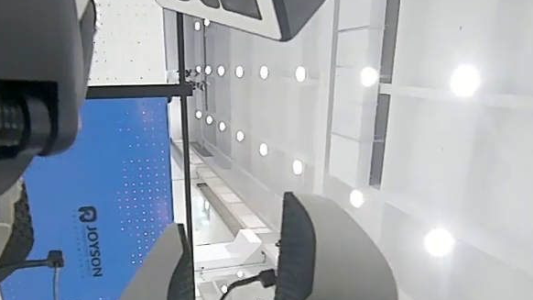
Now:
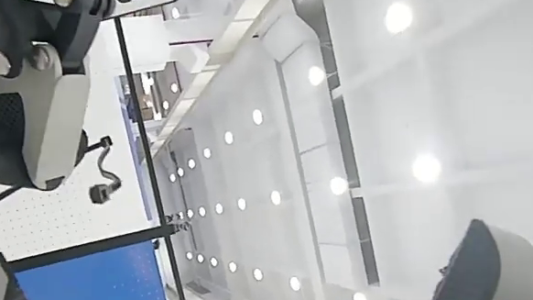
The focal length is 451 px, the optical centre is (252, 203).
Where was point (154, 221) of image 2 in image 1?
[172, 74]
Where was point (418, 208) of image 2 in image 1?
[440, 121]
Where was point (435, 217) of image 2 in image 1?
[453, 134]
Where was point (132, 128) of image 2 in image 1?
out of view
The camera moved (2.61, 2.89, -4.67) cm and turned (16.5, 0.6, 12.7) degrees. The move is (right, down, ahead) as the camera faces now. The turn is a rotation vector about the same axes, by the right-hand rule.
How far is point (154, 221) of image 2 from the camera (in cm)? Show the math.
Match in image 1: (172, 74)
Lens distortion: small
Corrected for the turn = (172, 74) rotated by (-16.5, -0.6, -12.7) degrees = (158, 226)
Shift in y = 226 - 221 = 5 px, too small to triangulate
Estimated depth ≈ 160.9 cm
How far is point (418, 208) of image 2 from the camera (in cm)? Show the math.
Match in image 1: (440, 121)
Lens distortion: small
Corrected for the turn = (440, 121) rotated by (-16.5, -0.6, -12.7) degrees = (422, 213)
Shift in y = 213 - 208 = 5 px, too small to triangulate
Estimated depth ≈ 433.5 cm
